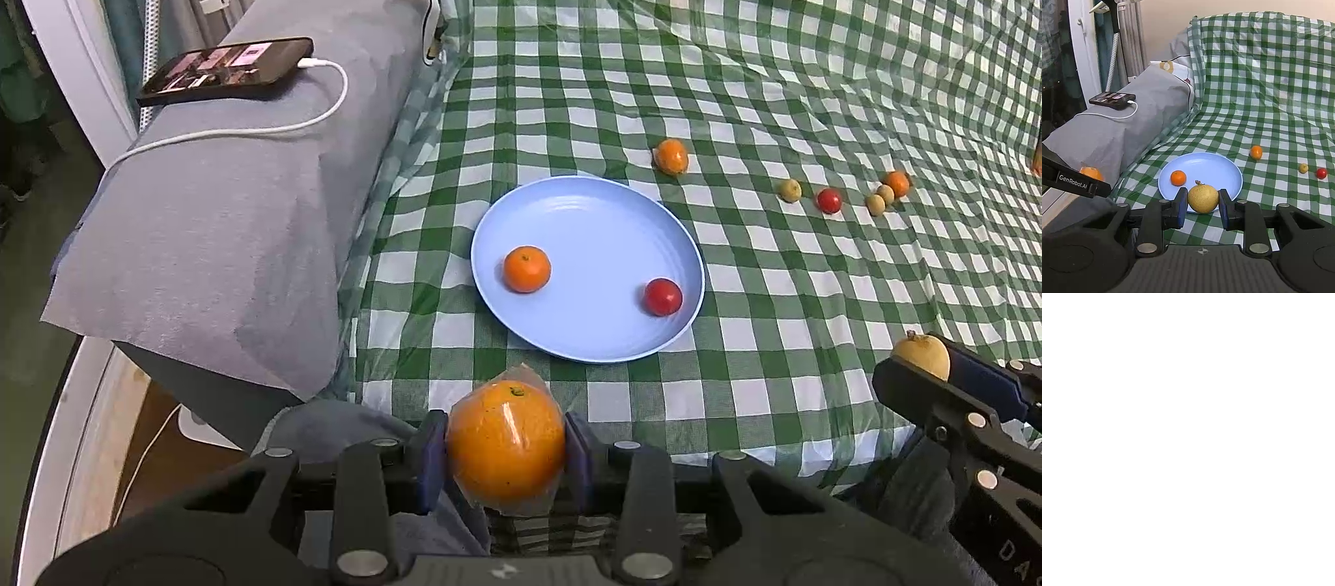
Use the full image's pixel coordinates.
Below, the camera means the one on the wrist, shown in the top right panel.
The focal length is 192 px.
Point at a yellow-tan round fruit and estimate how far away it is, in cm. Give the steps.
Position in the image: (1203, 198)
Opposite edges: (1197, 212), (1208, 184)
Size in the image = √((1208 - 1197)² + (212 - 184)²) = 30 px
Actual size ≈ 2.2 cm
Distance = focal length · actual size / size in the image = 192 · 2.2 / 30 = 14.1 cm
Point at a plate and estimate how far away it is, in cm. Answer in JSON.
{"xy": [1205, 163], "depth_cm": 51.2}
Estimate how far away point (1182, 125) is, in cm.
67.7
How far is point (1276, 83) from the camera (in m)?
0.706
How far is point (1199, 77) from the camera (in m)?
0.730
